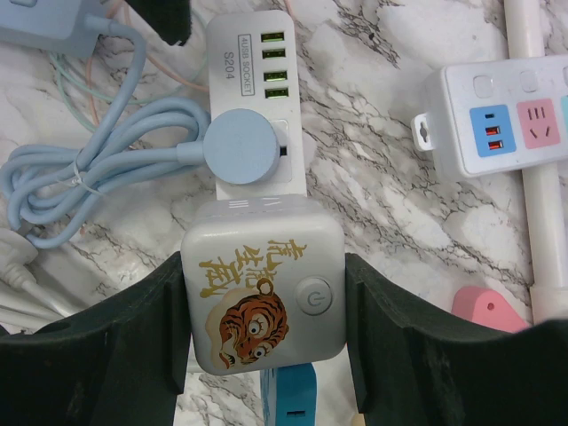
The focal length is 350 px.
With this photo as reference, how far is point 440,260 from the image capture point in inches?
11.93

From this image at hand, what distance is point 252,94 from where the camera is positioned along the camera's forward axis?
18.6 centimetres

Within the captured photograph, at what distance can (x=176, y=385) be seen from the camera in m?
0.11

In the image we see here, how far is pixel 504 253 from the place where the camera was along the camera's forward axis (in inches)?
12.23

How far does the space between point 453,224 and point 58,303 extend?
0.33 meters

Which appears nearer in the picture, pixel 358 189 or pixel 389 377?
pixel 389 377

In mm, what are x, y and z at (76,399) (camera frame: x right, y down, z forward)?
(-38, 33, 62)

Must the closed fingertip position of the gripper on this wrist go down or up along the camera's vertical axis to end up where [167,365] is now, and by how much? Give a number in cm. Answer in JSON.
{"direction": "down", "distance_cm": 2.6}

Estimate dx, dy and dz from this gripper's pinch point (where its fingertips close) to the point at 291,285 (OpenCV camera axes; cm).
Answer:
(0.8, 0.4, -3.0)

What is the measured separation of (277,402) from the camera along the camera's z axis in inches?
5.31

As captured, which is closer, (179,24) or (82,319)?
(82,319)

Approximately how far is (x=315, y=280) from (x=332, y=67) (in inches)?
9.29

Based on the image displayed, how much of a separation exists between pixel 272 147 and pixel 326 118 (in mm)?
147

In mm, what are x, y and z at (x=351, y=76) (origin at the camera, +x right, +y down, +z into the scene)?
(57, -120, 301)

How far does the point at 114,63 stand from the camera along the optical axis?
0.910 feet

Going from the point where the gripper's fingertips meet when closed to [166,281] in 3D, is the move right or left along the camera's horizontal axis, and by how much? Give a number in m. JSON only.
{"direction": "left", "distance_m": 0.031}

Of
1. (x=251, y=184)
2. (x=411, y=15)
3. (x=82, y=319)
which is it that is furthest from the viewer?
(x=411, y=15)

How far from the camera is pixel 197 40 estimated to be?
286 millimetres

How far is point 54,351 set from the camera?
0.06 metres

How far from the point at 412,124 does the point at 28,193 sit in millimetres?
283

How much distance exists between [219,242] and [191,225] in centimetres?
1.3

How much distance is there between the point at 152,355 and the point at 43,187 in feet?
0.75

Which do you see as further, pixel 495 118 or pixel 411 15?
pixel 411 15

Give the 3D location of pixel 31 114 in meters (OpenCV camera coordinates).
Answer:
(-0.199, -0.078, 0.268)

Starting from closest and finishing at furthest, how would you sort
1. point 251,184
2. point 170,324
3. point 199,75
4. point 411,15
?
point 170,324, point 251,184, point 199,75, point 411,15

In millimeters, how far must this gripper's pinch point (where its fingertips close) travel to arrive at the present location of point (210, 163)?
56

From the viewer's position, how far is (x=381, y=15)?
0.31 metres
